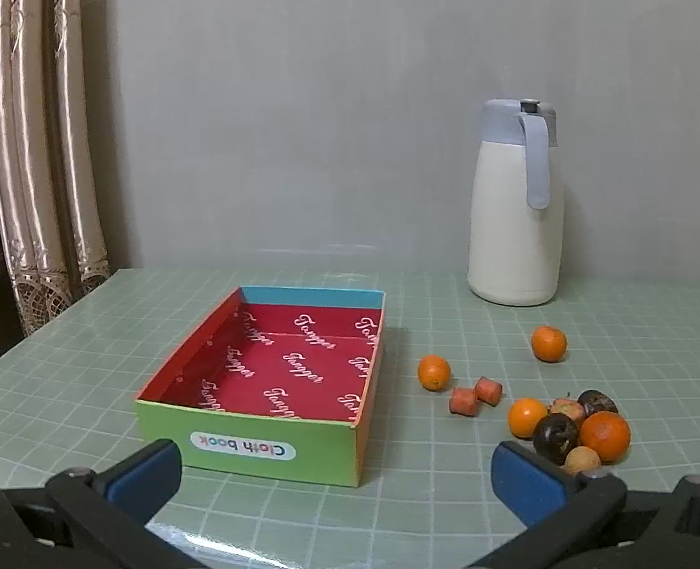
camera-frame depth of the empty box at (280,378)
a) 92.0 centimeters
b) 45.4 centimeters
b

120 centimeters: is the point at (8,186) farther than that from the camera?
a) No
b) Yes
a

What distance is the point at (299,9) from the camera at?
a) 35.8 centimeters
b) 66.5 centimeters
b

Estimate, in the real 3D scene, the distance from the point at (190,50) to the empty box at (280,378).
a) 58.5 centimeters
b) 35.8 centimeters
a

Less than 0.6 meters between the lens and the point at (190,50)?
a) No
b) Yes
a

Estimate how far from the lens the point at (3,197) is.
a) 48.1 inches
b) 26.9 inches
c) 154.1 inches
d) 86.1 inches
b

